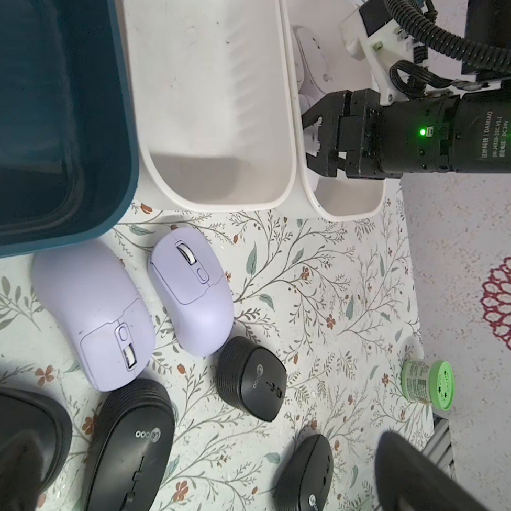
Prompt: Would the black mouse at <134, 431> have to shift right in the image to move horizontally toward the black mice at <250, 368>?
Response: yes

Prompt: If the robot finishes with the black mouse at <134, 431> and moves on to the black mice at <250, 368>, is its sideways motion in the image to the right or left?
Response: right

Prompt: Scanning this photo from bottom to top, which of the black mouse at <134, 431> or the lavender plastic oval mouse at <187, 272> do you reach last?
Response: the lavender plastic oval mouse

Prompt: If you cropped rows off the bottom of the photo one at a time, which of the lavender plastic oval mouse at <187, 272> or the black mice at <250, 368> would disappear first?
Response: the black mice

